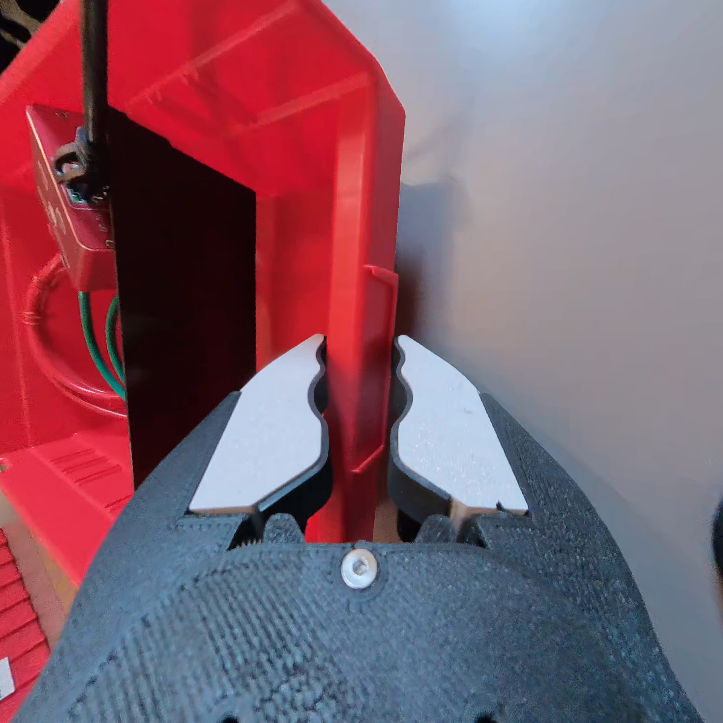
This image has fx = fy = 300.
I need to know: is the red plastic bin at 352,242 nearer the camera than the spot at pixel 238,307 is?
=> Yes
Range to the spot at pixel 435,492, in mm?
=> Approx. 66 mm
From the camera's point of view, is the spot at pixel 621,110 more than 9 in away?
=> No
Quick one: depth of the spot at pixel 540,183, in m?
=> Approx. 0.120 m
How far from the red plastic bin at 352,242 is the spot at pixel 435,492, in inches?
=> Approx. 3.2 in
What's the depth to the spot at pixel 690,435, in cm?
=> Approx. 10.5 cm
